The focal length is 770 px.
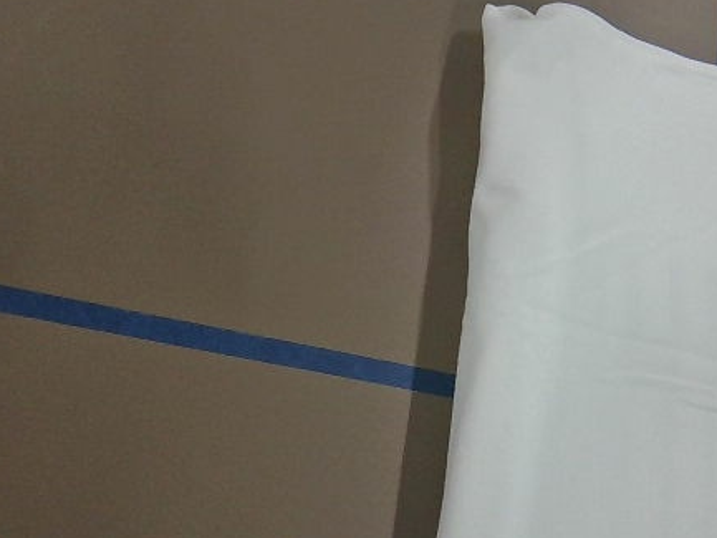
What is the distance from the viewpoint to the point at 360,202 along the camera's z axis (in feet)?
1.099

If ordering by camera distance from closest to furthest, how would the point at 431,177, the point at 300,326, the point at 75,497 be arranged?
the point at 75,497 → the point at 300,326 → the point at 431,177

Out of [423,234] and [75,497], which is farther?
[423,234]

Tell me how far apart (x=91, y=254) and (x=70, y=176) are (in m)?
0.033

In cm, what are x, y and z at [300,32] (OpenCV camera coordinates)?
(-2.6, -10.6, 34.4)

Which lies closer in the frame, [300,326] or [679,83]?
[300,326]

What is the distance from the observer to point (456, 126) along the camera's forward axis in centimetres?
35.2

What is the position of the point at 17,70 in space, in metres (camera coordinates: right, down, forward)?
(-0.137, -0.080, 0.317)

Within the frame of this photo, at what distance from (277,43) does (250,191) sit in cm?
6.9

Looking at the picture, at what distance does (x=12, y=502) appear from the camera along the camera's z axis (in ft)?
0.946

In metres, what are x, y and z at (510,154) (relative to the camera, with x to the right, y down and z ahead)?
(0.069, -0.052, 0.345)

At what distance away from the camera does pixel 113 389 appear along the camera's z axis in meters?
0.302

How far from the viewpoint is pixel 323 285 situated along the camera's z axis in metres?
0.325

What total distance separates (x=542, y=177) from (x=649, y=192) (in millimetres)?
57

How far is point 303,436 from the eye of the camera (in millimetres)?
311

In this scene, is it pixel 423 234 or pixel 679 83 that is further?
pixel 679 83

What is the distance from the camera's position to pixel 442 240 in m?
0.340

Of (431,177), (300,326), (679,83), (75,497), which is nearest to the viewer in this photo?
(75,497)

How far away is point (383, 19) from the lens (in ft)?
1.161

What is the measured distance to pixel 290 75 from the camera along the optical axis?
34.0 cm

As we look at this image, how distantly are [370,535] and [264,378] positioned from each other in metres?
0.075

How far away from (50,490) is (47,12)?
19.0 cm

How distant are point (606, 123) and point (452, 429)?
0.163 meters
